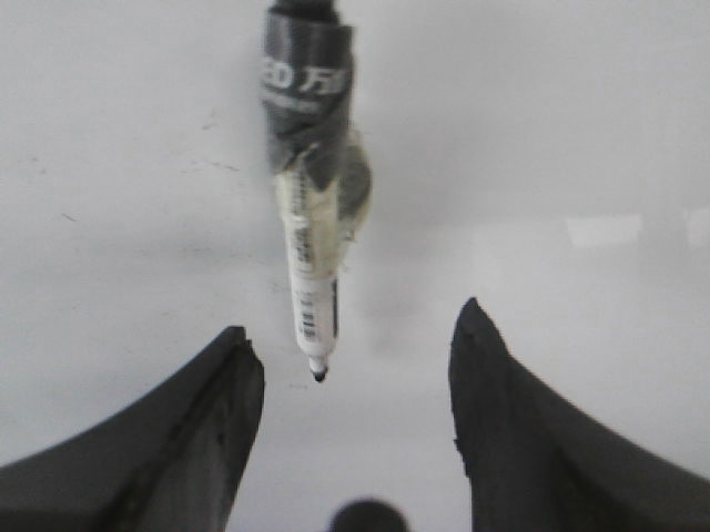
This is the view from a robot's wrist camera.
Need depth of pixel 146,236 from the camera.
7.4 in
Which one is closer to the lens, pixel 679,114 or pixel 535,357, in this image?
Pixel 679,114
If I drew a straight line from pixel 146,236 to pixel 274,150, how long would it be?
3.0 in
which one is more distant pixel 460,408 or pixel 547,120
Pixel 547,120
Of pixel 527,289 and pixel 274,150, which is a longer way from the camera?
Pixel 527,289
